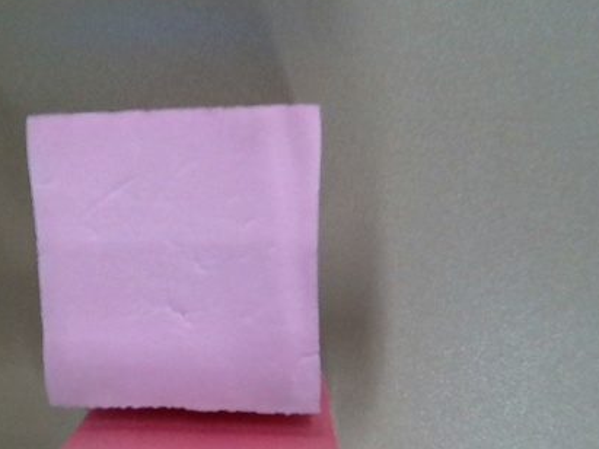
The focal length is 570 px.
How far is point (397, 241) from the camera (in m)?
0.168
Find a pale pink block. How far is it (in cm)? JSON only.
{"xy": [178, 215], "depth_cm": 11.7}
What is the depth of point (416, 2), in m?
0.157
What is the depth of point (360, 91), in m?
0.163
